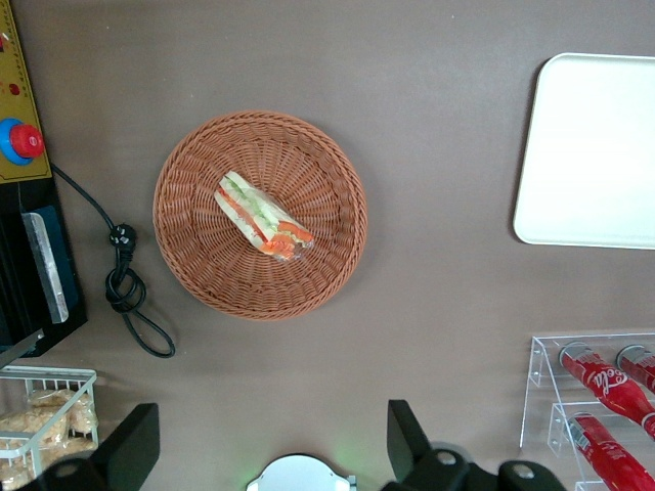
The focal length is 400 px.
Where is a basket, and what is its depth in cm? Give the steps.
Pixel: (288, 158)
Edge pixels: (154, 215), (366, 215)
Span in the image = 366 − 154 = 212 px
Real span ≈ 29.3 cm
Distance from the camera = focal length × real span / span in the image = 400 × 29.3 / 212 = 55.3 cm
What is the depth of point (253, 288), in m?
0.60
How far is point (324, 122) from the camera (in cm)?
56.7
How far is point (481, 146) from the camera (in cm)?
57.3
